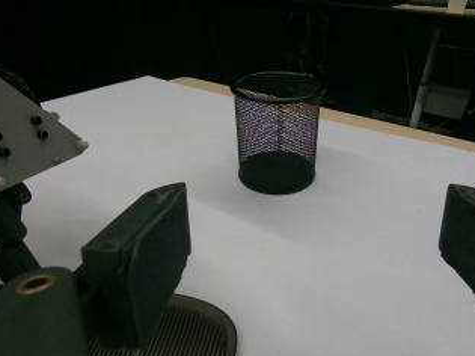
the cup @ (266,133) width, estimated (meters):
0.076
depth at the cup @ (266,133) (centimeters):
29.3
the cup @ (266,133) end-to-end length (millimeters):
125
